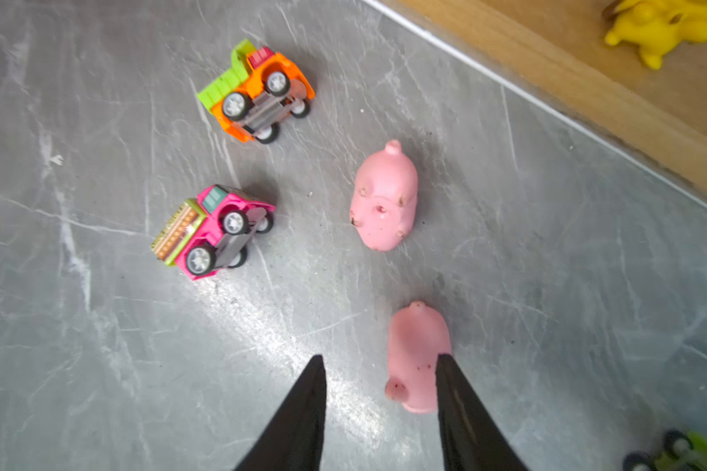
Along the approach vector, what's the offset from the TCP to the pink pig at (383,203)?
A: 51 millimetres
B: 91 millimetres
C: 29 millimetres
A: 51 millimetres
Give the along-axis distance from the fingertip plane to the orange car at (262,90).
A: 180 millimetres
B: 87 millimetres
B: 87 millimetres
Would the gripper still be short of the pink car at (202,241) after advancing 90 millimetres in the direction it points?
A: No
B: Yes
A: No
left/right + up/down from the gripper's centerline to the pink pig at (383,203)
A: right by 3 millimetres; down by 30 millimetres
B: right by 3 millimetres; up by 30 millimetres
B: right by 3 millimetres; up by 30 millimetres
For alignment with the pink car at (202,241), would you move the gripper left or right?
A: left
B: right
A: left
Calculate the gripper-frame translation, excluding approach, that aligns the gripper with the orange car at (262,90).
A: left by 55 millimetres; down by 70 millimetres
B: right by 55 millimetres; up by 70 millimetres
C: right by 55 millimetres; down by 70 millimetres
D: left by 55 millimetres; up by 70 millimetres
D: left by 55 millimetres; up by 70 millimetres
